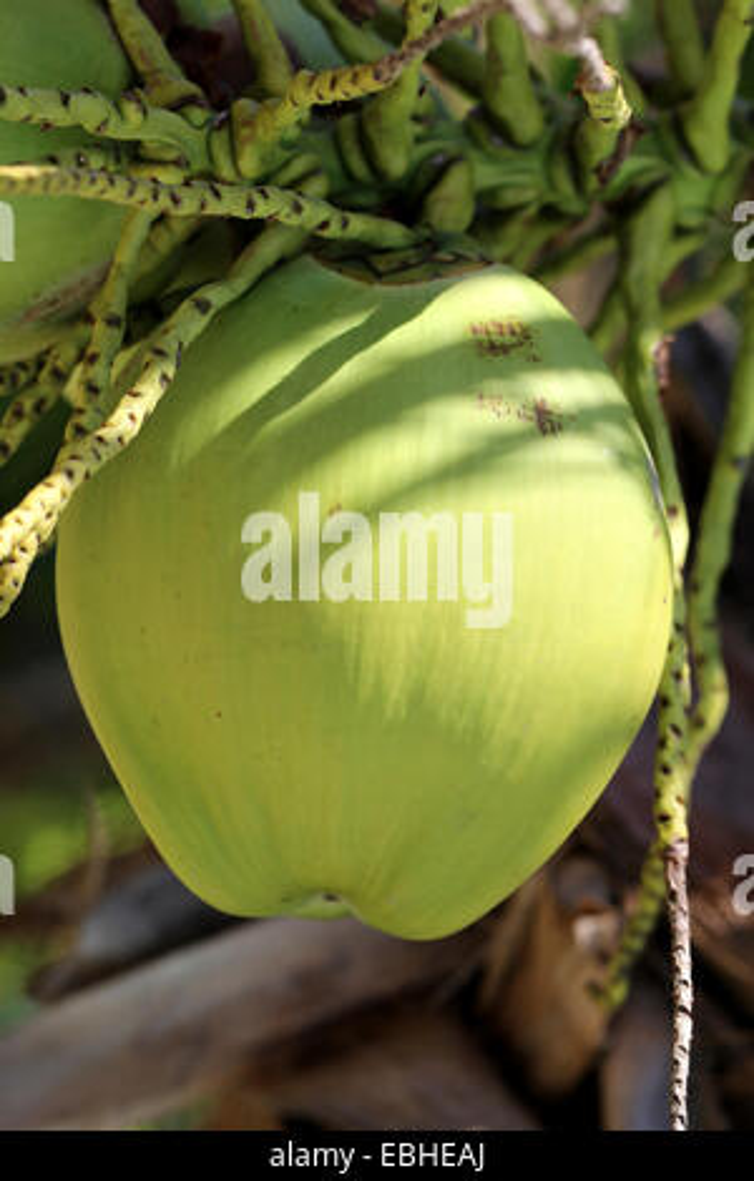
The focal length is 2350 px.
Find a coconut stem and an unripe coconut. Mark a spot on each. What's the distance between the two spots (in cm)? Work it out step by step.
Coconut stem: at (674, 677), depth ≈ 80.1 cm
Unripe coconut: at (330, 616), depth ≈ 73.3 cm
Difference across the image ≈ 11.8 cm
Depth difference = 80.1 - 73.3 = 6.8 cm
Total distance = √(difference across the image² + depth difference²) = √(11.8² + 6.8²) = 13.6 cm
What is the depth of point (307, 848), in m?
0.766
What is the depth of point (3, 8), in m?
0.751
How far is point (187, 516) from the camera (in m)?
0.746
